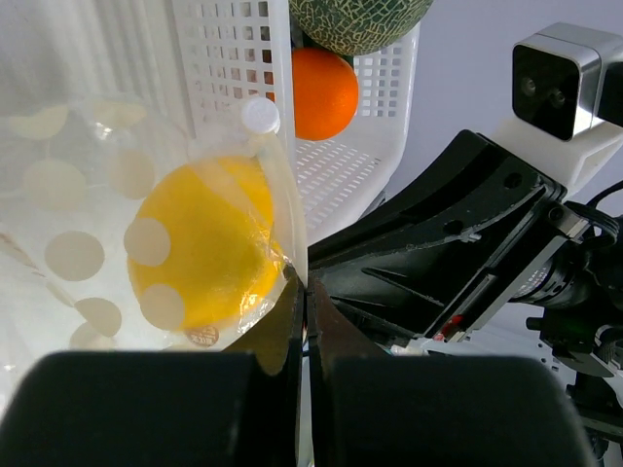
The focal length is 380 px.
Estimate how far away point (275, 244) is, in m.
0.146
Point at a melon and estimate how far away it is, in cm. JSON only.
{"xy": [347, 26], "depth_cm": 26.0}
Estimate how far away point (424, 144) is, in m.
0.717
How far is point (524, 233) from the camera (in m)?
0.175
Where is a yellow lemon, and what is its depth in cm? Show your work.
Pixel: (219, 265)
Edge pixels: (188, 164), (214, 322)
Span in the image = √((214 − 188)² + (322 − 164)²) = 160 px
Physical span ≈ 6.1 cm
Depth = focal length × physical span ÷ span in the image = 380 × 6.1 ÷ 160 = 14.5 cm
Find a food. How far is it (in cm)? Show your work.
Pixel: (325, 85)
Edge pixels: (323, 50), (328, 137)
Span in the image = √((328 − 323)² + (137 − 50)²) = 87 px
Physical span ≈ 6.9 cm
Depth = focal length × physical span ÷ span in the image = 380 × 6.9 ÷ 87 = 30.1 cm
